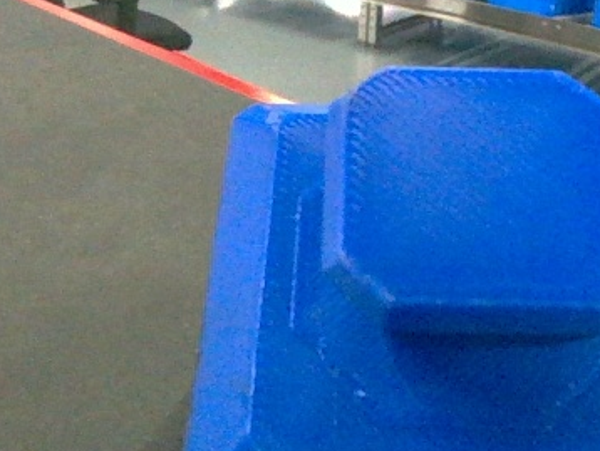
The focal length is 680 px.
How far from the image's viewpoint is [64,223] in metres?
0.52

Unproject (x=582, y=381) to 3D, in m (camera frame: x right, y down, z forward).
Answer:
(0.025, 0.014, 0.059)

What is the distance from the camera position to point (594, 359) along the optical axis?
6.0 centimetres

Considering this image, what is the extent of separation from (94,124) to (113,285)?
28.1 centimetres

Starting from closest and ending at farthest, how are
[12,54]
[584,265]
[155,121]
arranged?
[584,265], [155,121], [12,54]

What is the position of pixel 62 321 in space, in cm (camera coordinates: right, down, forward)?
(-14.3, 5.8, 42.4)

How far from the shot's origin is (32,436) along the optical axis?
34.8cm

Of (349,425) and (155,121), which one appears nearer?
(349,425)

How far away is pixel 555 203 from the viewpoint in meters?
0.06

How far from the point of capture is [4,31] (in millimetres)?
943

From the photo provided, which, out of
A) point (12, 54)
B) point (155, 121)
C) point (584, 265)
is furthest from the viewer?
point (12, 54)

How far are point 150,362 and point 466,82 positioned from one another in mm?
351

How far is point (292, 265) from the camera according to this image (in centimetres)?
6.5

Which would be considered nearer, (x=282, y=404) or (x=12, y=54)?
(x=282, y=404)

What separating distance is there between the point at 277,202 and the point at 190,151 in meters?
0.58

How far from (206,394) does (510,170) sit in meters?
0.04

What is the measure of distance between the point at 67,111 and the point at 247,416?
709mm

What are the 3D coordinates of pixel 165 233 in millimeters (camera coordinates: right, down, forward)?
(-98, 6, 510)

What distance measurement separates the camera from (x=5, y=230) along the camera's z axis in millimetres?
515

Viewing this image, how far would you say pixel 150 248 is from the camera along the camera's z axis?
49.1 centimetres

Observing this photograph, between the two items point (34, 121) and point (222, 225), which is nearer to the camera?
point (222, 225)

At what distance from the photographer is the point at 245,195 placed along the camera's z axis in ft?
0.23
